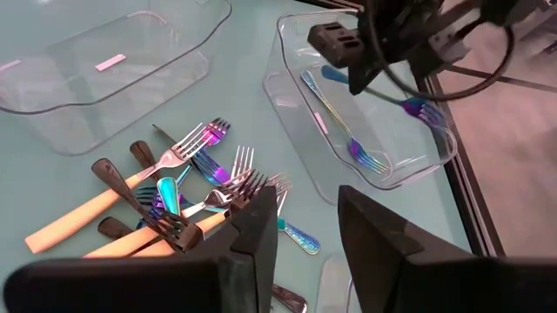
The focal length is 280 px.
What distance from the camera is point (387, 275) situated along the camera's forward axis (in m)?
0.066

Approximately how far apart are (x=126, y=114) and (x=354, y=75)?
0.276 metres

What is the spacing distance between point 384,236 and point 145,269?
0.172ft

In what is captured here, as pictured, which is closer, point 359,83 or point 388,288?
point 388,288

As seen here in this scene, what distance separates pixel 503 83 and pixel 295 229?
9.189ft

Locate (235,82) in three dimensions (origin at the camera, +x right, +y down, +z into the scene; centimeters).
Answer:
(-6.2, -11.0, 42.0)

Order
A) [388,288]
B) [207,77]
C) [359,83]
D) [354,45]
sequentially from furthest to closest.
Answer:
[207,77] → [359,83] → [354,45] → [388,288]

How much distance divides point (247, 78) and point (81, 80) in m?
0.216

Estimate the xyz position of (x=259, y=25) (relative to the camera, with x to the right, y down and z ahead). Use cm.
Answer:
(-3.0, -22.5, 48.5)

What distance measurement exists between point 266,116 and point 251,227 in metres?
0.350

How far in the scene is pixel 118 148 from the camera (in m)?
0.328

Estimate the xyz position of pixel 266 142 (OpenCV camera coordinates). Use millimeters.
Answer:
(-15, -20, 395)

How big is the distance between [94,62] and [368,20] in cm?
33.8

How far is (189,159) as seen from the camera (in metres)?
0.337

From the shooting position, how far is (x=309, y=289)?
330 millimetres

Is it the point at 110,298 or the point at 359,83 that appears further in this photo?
the point at 359,83

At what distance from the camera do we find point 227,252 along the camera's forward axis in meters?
0.061

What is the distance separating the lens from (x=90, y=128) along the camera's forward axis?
327 mm

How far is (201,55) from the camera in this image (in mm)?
421

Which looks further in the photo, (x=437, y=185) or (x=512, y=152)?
(x=512, y=152)

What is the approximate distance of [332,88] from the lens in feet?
1.562

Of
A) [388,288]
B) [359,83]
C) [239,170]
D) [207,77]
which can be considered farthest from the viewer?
[207,77]

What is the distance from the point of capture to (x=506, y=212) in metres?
1.724
